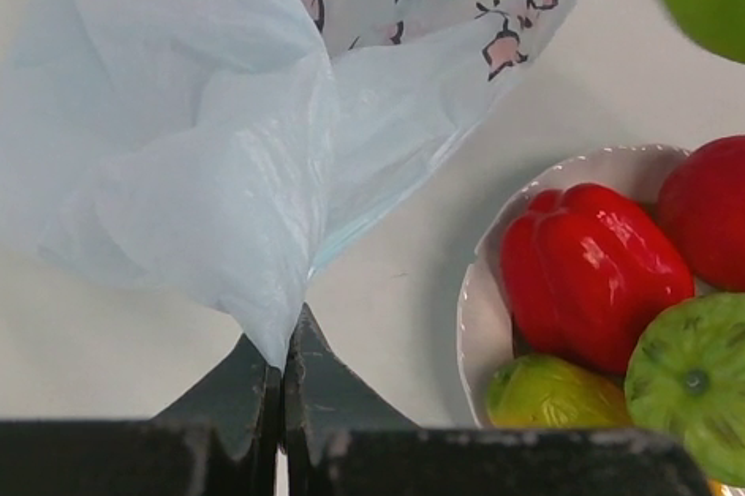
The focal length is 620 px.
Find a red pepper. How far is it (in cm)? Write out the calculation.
Pixel: (592, 270)
Endpoints: (528, 343), (643, 212)
Size in pixels = √((643 - 528)² + (343 - 212)²) = 174 px
True size ≈ 8.2 cm
Depth = focal length · true size / size in pixels = 620 · 8.2 / 174 = 29.2 cm
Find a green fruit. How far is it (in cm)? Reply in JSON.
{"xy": [707, 379], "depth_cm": 22.4}
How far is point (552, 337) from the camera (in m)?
0.298
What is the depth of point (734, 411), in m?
0.214
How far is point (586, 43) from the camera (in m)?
0.384
